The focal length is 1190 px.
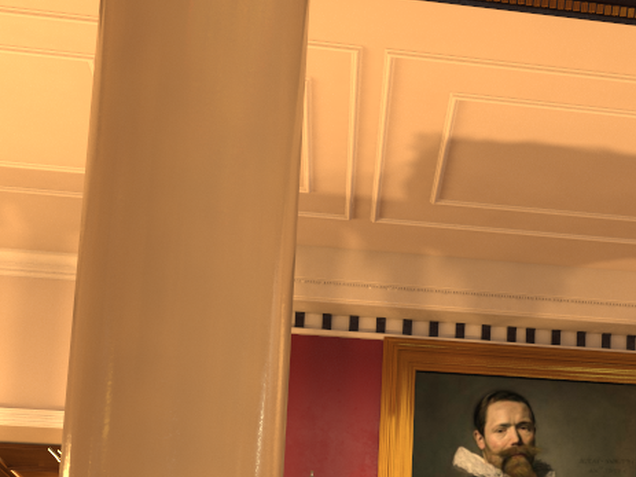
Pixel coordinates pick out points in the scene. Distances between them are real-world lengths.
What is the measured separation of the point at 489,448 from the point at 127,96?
8.39m

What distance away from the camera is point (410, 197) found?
946 cm

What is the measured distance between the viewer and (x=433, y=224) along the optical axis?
9827mm

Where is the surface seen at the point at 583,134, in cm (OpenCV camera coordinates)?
(176, -72, 838)

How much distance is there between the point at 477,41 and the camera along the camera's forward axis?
757 cm

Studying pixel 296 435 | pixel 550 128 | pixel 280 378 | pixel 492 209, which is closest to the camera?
pixel 280 378

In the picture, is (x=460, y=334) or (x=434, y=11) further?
(x=460, y=334)

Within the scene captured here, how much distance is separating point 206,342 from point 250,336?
0.26ft

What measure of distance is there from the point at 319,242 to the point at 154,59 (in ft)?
27.0

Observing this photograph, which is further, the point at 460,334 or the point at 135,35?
the point at 460,334

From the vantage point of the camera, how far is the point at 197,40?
7.03 feet

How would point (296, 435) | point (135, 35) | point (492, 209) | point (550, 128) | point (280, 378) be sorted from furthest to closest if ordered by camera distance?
point (296, 435) > point (492, 209) > point (550, 128) > point (135, 35) > point (280, 378)

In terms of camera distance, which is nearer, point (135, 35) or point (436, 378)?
point (135, 35)

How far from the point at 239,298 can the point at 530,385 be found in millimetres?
8631

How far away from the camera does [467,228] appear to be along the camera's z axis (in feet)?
32.2

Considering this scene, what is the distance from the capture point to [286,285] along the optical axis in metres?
2.10

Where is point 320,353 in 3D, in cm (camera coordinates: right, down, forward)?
(0, 95, 1046)

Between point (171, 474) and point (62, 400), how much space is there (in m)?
8.95

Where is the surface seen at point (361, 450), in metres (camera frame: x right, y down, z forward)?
(0.33, 1.72, 10.12)

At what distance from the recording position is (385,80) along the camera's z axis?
8003 millimetres

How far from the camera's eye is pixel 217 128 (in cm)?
209

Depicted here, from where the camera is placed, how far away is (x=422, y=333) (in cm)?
1058

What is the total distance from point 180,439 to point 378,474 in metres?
8.31
